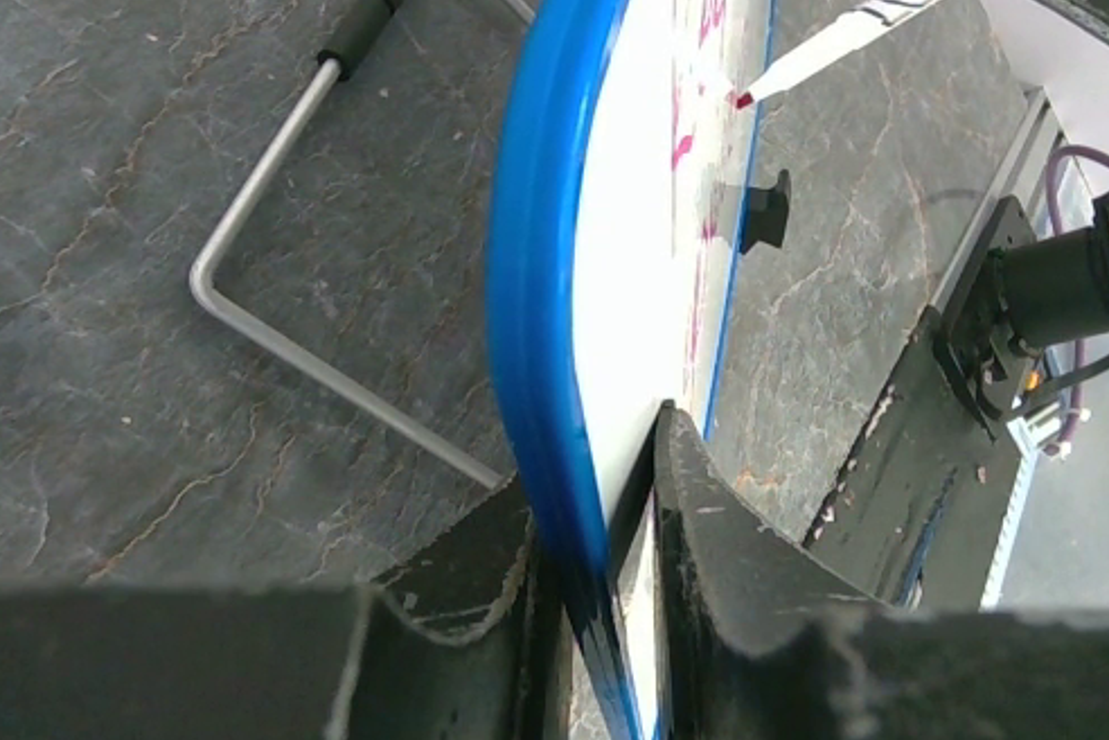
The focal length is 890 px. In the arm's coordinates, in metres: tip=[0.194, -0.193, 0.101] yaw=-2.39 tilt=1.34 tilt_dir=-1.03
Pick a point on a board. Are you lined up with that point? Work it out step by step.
Board: at (569, 366)
Spot straight below the gripper: (348, 510)
Gap right in the picture ~ -0.055 m (measured in the arm's xy plane; from this camera angle, the point appears right of the landing spot)
Gap up in the picture ~ -0.016 m (measured in the arm's xy plane; from this camera angle, the point appears above the landing spot)
Picture right, in the arm's axes = (cos(yaw), sin(yaw)) = (cos(-2.39), sin(-2.39)) = (-0.731, -0.683)
Picture up, in the arm's axes = (-sin(yaw), cos(yaw)) = (0.683, -0.731)
Move = gap right * picture right + gap up * picture up = -0.055 * (-0.731, -0.683) + (-0.016) * (0.683, -0.731) = (0.029, 0.049) m
New position = tip + move = (0.194, -0.193) + (0.029, 0.049) = (0.223, -0.144) m
Distance to move = sqrt(0.029**2 + 0.049**2) = 0.057 m
Lined up (within 0.02 m)? 0.057 >= 0.02, so no
